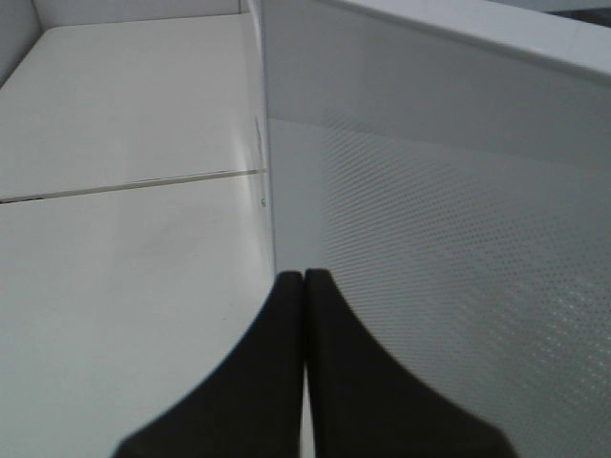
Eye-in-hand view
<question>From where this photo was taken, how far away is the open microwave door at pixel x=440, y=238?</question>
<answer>about 19.0 cm</answer>
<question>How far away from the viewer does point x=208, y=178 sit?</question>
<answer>about 53.8 cm</answer>
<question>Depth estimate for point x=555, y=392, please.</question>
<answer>about 17.6 cm</answer>
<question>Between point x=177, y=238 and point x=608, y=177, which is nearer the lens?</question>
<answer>point x=608, y=177</answer>
